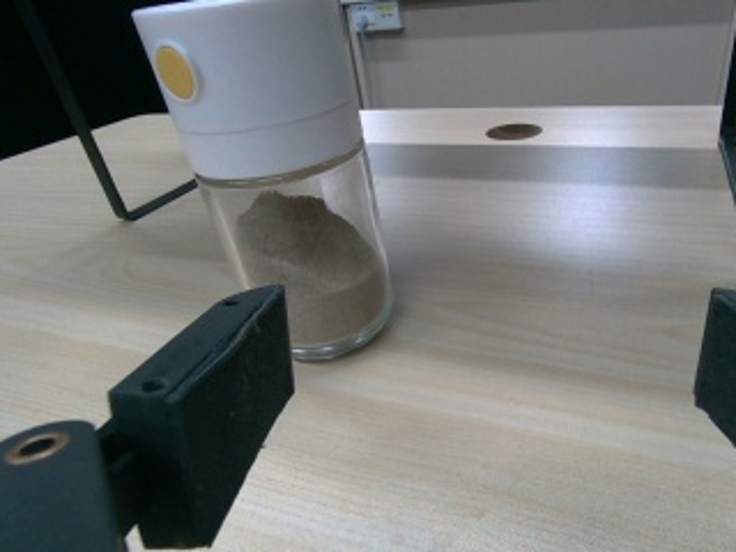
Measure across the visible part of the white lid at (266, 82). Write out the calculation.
Actual span ≈ 7.4 cm
Opposite edges: (166, 99), (350, 68)
Apparent span = √((350 − 166)² + (99 − 68)²) = 187 px
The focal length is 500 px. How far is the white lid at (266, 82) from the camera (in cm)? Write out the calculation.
Depth = focal length × actual span / apparent span = 500 × 7.4 / 187 = 19.8 cm
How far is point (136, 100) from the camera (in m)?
1.299
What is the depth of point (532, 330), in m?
0.264
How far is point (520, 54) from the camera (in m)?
1.494
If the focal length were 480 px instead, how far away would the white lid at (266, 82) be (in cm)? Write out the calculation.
Depth = focal length × actual span / apparent span = 480 × 7.4 / 187 = 19.0 cm
